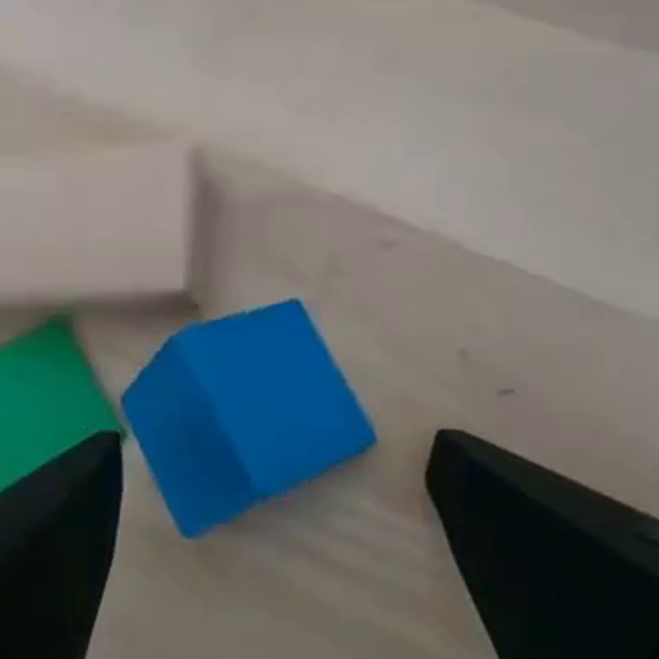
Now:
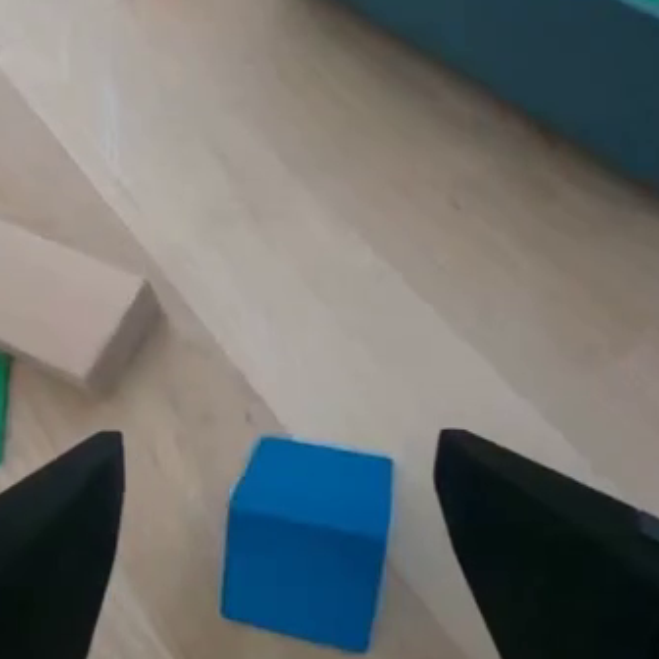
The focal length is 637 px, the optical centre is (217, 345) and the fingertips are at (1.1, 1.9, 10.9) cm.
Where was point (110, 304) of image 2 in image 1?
[166, 197]
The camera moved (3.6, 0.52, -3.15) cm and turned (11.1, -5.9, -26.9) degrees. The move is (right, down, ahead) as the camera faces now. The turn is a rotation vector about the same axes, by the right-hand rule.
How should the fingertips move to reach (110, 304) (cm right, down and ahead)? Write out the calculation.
In image 1: (166, 197)
Lens distortion: small
With the camera's turn undone = (166, 197) rotated by (-11.1, 5.9, 26.9) degrees = (273, 327)
Shift in x = 273 - 110 = 163 px
Pixels from centre = 273 - 217 = 56 px
Depth = (focal length * move right - pixels from centre * move ahead) / shift = (637 * 3.6 - 56 * (-3.15)) / 163 = (2293.2 - (-176.4)) / 163 = 2469.6 / 163 = 15.2 cm
Right of the camera = (x - centre x) * depth / focal length = (110 - 217) * 15.2 / 637 = -2.6 cm
Down from the camera = (y - centre y) * depth / focal length = (304 - 345) * 15.2 / 637 = -1.0 cm
Offset = (right, down, depth) - fingertips = (-2.6, -1.0, 15.2) - (1.1, 1.9, 10.9) = (-3.7, -2.9, 4.3) cm
If I closed now, would that point be between the fingertips? no
